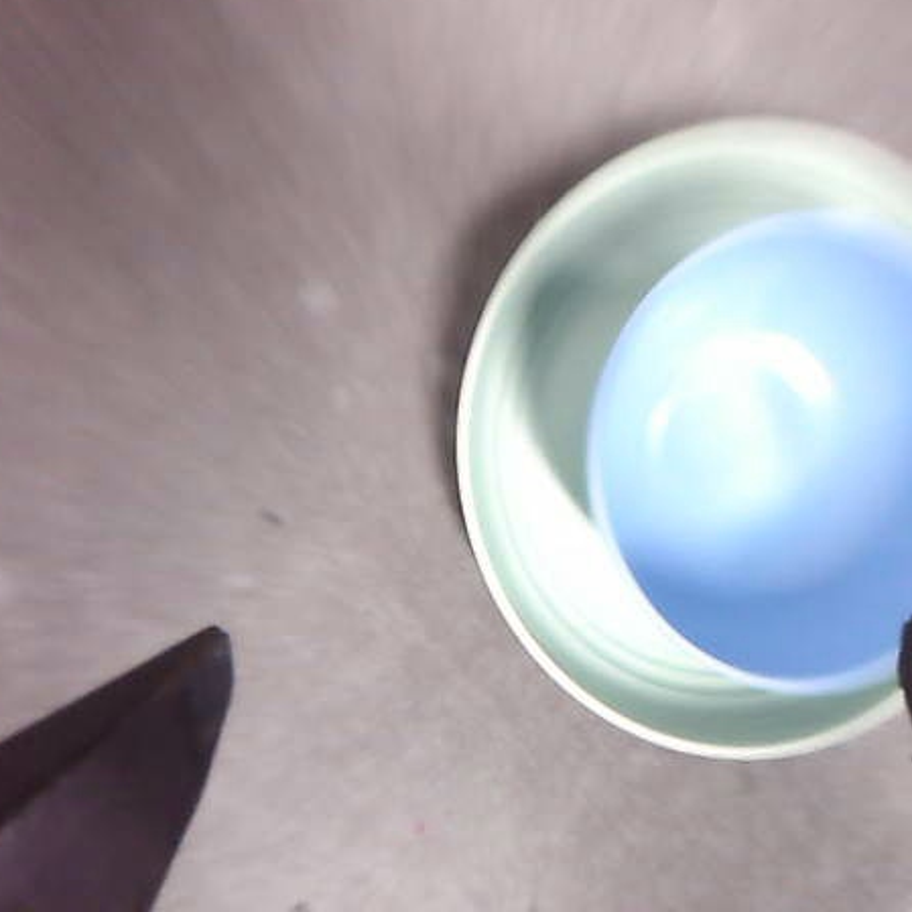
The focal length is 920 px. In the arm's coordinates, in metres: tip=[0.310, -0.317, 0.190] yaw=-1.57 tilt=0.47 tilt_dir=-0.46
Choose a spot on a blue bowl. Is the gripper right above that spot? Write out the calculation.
Blue bowl: pixel (795, 439)
Spot straight below the gripper: (453, 554)
Gap right in the image ~ 0.116 m
Gap up in the image ~ 0.037 m
Image right, in the arm's axes = (cos(yaw), sin(yaw)) = (cos(-1.57), sin(-1.57)) = (0.001, -1.000)
Image up, in the arm's axes = (-sin(yaw), cos(yaw)) = (1.000, 0.001)
Move = gap right * image right + gap up * image up = 0.116 * (0.001, -1.000) + 0.037 * (1.000, 0.001) = (0.037, -0.116) m
New position = tip + move = (0.310, -0.317) + (0.037, -0.116) = (0.347, -0.433) m
Length of the move = sqrt(0.037**2 + (-0.116)**2) = 0.122 m
Lined up (within 0.02 m)? 0.122 >= 0.02, so no
